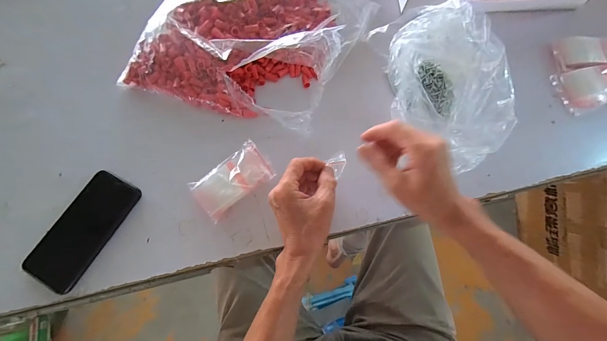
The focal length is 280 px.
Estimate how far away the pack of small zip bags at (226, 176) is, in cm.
40.2
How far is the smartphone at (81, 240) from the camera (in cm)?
38.2
